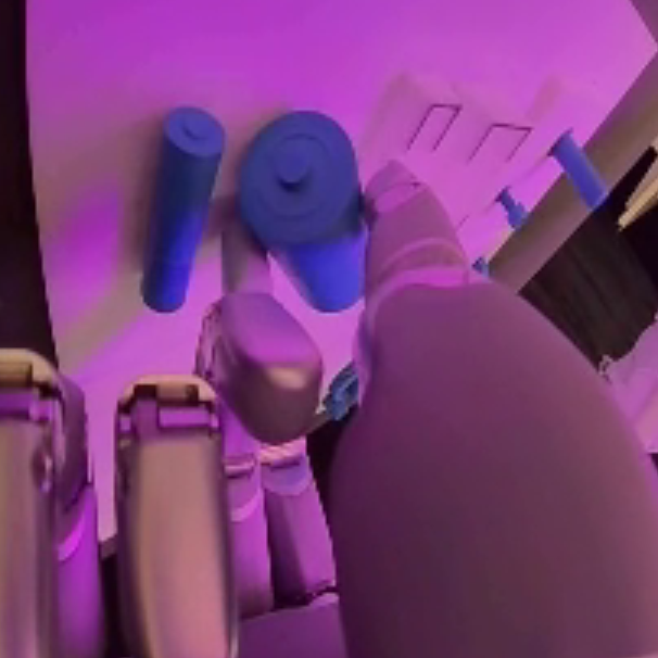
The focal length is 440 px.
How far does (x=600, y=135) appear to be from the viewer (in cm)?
34.4

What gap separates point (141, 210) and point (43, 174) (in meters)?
0.03

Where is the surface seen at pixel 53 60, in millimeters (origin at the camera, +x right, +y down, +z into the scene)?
(-52, -41, 69)

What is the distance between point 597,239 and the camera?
1871 millimetres

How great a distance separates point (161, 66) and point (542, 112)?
199mm

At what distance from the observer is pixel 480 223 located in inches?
11.12

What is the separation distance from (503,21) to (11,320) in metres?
0.18

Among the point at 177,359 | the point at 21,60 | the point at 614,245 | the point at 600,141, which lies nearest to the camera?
the point at 21,60

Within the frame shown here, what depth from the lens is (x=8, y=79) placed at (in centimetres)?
6.8

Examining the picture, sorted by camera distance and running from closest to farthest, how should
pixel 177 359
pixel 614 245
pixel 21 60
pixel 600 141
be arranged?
1. pixel 21 60
2. pixel 177 359
3. pixel 600 141
4. pixel 614 245

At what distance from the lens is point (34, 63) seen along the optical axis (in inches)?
2.63

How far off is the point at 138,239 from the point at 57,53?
0.05 meters

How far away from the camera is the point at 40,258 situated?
100mm

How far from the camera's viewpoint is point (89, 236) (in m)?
0.10

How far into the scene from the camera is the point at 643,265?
199.1cm

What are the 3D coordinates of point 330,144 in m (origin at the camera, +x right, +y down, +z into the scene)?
(0.000, -0.042, 0.122)

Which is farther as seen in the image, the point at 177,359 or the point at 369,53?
the point at 177,359

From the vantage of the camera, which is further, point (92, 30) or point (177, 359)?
point (177, 359)

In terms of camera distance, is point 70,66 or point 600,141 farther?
point 600,141

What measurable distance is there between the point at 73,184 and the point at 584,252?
2.07 meters

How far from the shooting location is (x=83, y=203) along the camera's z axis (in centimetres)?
9.6

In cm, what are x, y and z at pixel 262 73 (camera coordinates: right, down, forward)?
(-1.7, -5.2, 10.4)
